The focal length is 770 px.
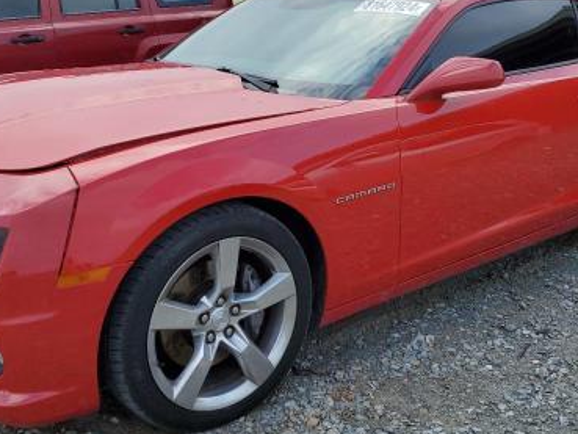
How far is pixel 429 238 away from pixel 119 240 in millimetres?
1381

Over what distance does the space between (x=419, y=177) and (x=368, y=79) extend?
1.41ft

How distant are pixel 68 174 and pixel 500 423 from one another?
1658 millimetres

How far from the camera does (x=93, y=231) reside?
2.13 m

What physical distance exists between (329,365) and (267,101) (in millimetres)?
1052

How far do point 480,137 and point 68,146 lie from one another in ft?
5.54

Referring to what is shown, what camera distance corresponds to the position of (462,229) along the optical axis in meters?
3.21

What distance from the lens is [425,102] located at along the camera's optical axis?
295cm

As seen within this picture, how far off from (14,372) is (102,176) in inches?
23.9

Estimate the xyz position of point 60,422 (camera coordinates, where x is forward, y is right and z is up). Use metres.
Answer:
(2.43, -0.73, -0.65)

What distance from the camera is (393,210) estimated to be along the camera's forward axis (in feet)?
9.46

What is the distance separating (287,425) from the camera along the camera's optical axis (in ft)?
8.54

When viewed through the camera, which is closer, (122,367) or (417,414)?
(122,367)

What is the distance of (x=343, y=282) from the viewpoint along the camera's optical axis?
2811 mm

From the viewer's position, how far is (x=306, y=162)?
260cm

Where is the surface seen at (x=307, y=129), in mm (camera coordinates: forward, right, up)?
(2642, 65, 303)

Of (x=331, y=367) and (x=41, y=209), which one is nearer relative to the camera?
(x=41, y=209)

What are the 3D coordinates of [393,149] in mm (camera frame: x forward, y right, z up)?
(2839, 389, 250)

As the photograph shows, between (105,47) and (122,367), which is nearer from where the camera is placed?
(122,367)

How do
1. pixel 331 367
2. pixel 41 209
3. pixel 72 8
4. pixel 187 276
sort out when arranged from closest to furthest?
pixel 41 209
pixel 187 276
pixel 331 367
pixel 72 8

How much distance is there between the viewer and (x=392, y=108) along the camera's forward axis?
2860 millimetres

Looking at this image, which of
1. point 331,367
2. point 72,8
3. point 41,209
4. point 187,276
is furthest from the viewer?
point 72,8

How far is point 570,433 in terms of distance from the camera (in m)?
2.60
